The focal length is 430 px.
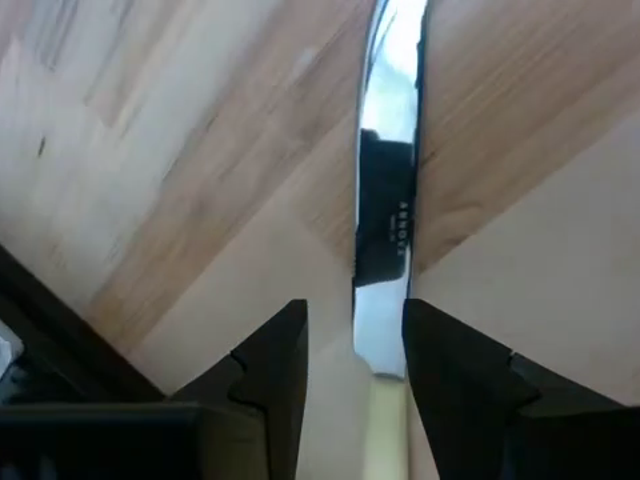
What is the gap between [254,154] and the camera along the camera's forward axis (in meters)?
0.119

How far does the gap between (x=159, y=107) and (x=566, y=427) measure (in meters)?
0.120

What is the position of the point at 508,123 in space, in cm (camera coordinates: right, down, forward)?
(4.3, -2.6, 9.8)

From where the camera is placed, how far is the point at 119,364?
16.4 centimetres

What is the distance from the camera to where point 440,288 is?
0.388ft

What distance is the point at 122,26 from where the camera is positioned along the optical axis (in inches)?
4.58

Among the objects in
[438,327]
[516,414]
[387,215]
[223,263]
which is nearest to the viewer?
[516,414]

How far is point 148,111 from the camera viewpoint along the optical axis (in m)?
0.124

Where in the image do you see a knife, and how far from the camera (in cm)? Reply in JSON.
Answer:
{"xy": [386, 200], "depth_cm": 11.2}

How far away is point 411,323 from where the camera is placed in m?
0.097

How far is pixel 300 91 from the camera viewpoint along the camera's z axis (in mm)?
109

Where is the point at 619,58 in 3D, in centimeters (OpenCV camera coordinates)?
(6.1, -3.7, 8.8)

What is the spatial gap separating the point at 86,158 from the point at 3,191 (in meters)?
0.043

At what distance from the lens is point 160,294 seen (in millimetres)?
149

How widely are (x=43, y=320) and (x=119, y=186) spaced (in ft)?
0.208

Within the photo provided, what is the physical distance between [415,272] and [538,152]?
0.139 feet

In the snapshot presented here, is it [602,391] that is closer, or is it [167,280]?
[602,391]

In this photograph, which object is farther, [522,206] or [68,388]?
[68,388]
